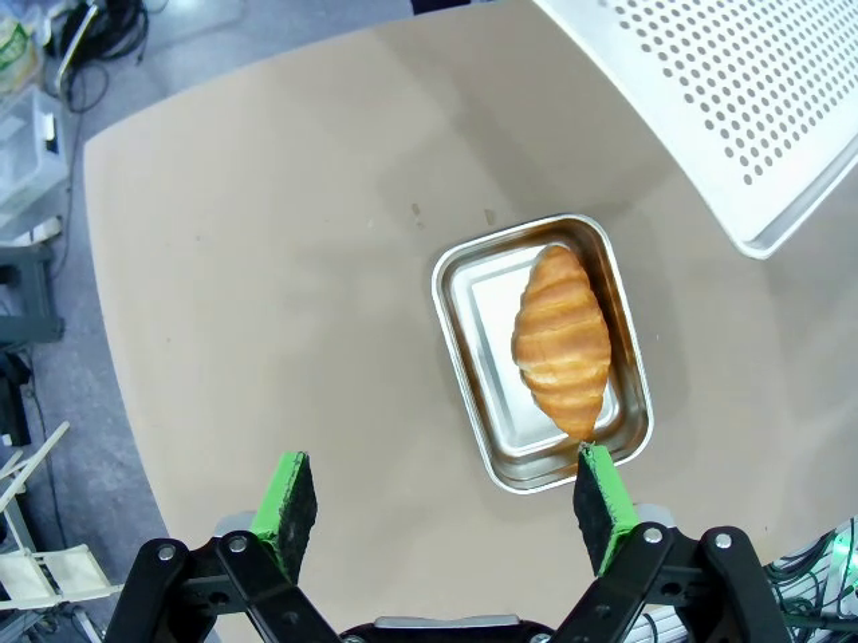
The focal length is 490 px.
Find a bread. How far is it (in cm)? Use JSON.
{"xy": [561, 342], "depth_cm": 33.0}
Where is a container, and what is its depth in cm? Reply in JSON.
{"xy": [480, 275], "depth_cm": 36.8}
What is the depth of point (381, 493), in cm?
39.4
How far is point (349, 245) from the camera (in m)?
0.38
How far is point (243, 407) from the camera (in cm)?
39.4
